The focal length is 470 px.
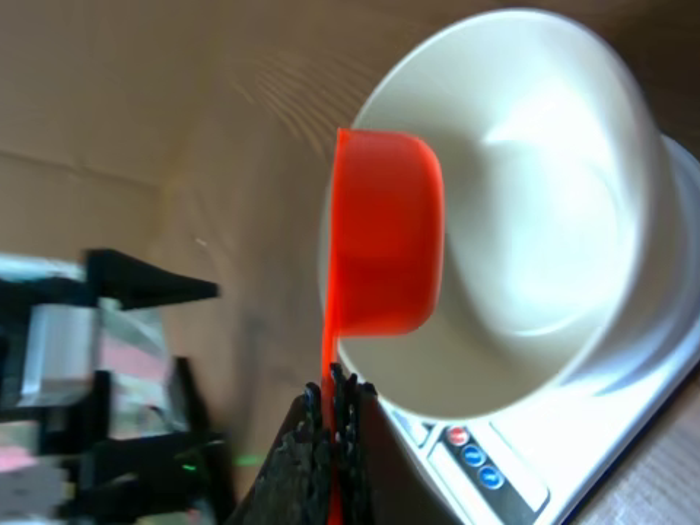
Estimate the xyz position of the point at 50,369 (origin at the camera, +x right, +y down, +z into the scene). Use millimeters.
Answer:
(-134, 48, 202)

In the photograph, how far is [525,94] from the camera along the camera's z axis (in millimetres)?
222

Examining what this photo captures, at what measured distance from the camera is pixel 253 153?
615 mm

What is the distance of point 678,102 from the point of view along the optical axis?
227 mm

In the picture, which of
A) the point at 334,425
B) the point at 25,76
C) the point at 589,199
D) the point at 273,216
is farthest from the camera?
the point at 25,76

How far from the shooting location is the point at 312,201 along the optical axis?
479 mm

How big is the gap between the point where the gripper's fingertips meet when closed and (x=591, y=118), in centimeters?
16.7

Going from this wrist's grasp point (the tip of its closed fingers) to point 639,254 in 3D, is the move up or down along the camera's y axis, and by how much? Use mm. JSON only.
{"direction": "up", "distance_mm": 37}

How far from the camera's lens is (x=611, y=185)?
0.202 metres

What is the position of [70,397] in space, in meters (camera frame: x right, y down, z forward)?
(-0.132, 0.064, 0.214)

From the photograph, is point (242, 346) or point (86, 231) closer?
point (242, 346)

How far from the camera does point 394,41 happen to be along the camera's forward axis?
0.410 metres

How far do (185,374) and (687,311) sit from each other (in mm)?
643

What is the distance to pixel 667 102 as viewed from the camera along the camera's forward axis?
0.231 meters

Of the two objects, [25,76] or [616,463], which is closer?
[616,463]

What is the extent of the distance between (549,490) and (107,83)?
877mm

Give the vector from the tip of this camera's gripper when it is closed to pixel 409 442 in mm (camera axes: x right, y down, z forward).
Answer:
(44, 83, 218)

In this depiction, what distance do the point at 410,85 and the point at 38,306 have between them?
20.8cm

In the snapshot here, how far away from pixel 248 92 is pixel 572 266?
0.561m

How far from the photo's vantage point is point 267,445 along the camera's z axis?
19.10 inches

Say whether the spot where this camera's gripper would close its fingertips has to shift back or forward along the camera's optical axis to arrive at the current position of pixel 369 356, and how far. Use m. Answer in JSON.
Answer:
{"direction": "forward", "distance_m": 0.140}

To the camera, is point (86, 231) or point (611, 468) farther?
point (86, 231)

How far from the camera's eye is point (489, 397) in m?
0.187

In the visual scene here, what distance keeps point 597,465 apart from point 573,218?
0.110 meters

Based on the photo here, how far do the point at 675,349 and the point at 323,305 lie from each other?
29.0 centimetres

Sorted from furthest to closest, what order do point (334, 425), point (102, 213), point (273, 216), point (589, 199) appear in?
point (102, 213) > point (273, 216) > point (589, 199) > point (334, 425)

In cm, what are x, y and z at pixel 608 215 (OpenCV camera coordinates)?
(10.8, -2.0, 20.3)
